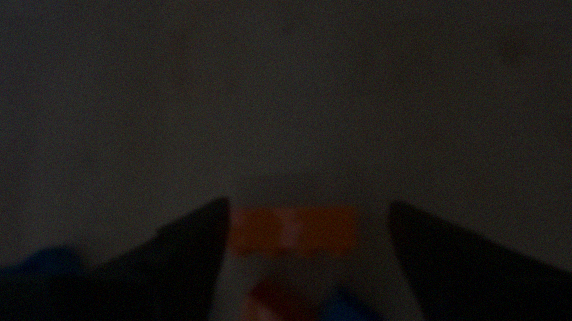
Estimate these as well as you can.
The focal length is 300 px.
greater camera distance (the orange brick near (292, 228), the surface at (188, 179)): surface at (188, 179)
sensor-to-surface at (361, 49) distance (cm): 17.9
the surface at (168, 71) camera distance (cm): 19.5
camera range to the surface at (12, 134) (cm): 20.4
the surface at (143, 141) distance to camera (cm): 18.9
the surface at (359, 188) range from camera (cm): 16.6
